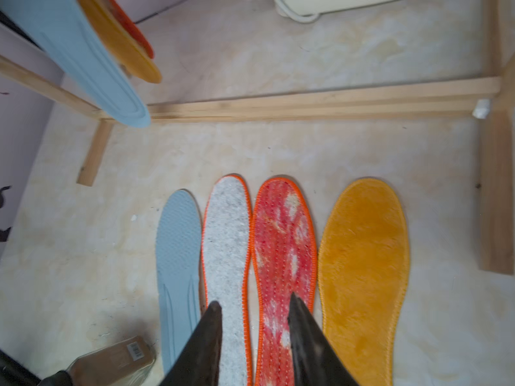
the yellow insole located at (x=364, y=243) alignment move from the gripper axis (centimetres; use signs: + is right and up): 10.8, -5.5
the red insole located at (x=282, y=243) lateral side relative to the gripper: right
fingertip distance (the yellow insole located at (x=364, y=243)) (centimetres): 16.2
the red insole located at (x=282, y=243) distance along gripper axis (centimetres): 13.3
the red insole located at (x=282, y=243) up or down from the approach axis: down
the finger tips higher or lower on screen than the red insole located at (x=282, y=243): lower
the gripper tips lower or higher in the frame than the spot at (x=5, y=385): higher
